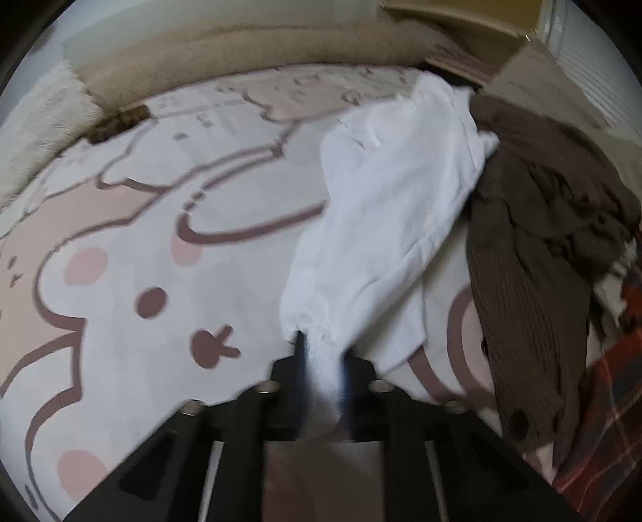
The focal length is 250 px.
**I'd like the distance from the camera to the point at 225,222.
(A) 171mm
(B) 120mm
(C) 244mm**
(A)

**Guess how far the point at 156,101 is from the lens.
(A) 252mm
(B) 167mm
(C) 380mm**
(C)

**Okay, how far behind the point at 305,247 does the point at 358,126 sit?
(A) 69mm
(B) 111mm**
(B)

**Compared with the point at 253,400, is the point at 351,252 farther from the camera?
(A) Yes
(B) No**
(A)

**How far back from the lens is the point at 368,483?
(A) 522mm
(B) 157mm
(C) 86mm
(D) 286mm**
(C)

